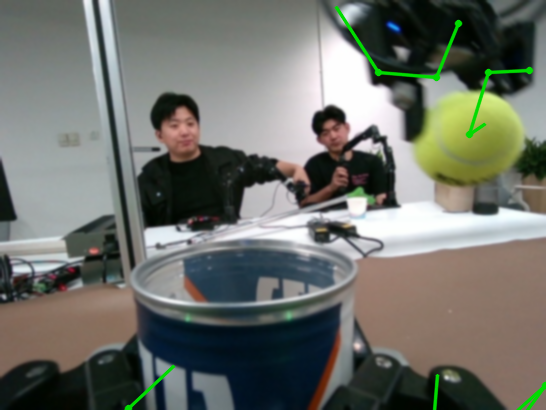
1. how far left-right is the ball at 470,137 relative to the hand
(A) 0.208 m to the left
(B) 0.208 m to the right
(B) 0.208 m to the right
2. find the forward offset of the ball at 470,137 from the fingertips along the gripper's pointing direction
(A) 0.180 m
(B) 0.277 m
(A) 0.180 m
